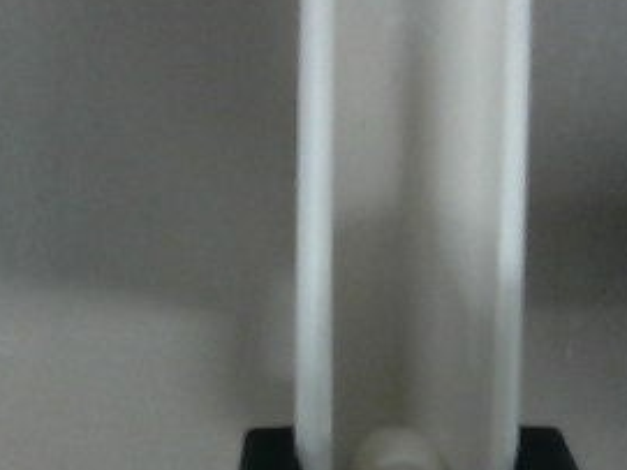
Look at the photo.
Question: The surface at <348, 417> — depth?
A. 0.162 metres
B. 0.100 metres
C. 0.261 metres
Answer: A

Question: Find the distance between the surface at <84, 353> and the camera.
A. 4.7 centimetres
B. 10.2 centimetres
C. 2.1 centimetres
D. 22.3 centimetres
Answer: D

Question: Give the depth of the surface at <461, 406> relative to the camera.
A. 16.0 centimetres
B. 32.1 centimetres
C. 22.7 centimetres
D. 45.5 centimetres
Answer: A

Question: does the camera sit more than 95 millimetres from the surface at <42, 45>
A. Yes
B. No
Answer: A

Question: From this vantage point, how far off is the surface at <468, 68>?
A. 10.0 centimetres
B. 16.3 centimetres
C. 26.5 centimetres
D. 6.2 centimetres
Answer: B

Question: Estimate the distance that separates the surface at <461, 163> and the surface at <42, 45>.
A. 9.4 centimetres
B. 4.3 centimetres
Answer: A

